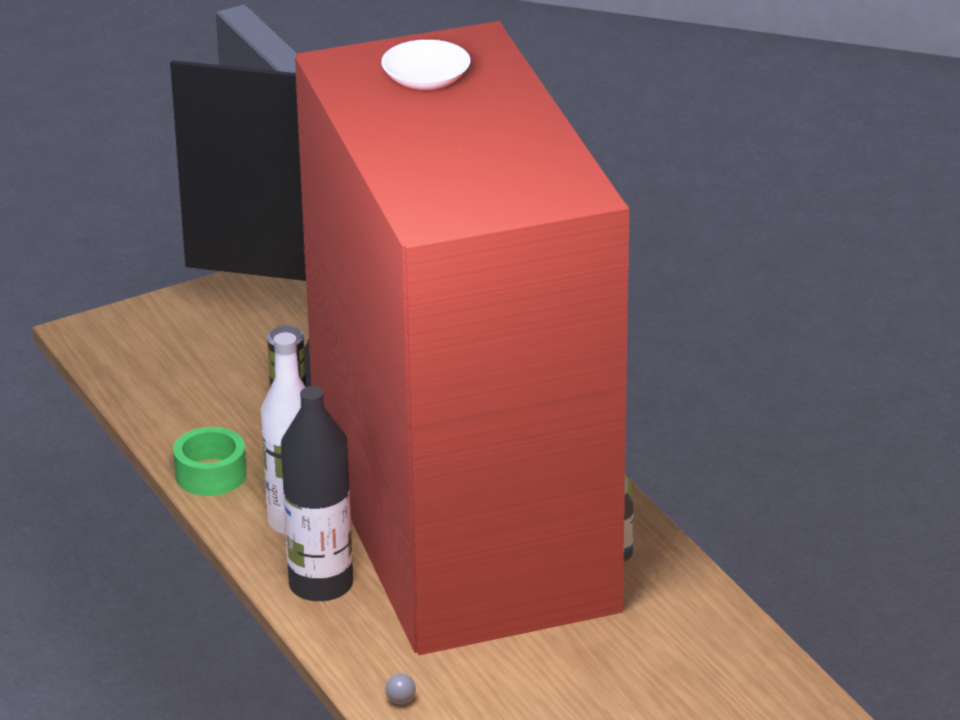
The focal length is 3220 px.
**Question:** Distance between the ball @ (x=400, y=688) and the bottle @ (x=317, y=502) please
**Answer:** 28 cm

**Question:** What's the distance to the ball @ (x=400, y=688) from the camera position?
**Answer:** 413 cm

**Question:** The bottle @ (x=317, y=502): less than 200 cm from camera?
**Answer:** nope

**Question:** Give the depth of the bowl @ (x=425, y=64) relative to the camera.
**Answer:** 425 cm

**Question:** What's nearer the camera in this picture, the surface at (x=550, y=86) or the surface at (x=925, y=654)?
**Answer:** the surface at (x=925, y=654)

